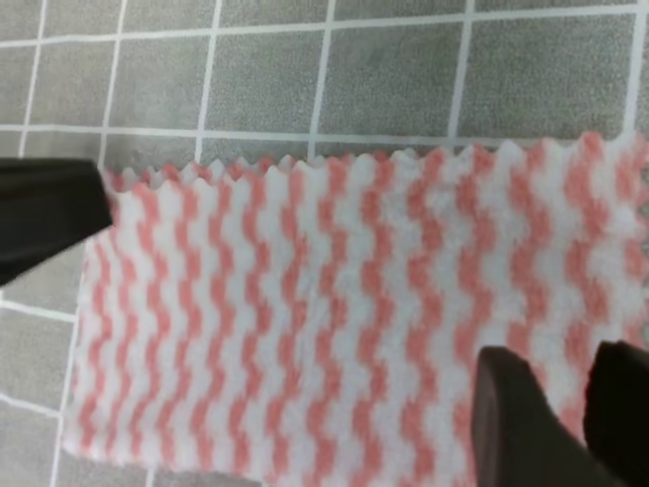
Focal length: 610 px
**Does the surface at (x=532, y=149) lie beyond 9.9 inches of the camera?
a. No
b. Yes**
a

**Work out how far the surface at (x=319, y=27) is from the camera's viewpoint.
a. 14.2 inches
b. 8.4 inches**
b

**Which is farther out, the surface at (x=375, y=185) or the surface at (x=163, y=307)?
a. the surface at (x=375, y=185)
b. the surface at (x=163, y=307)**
b

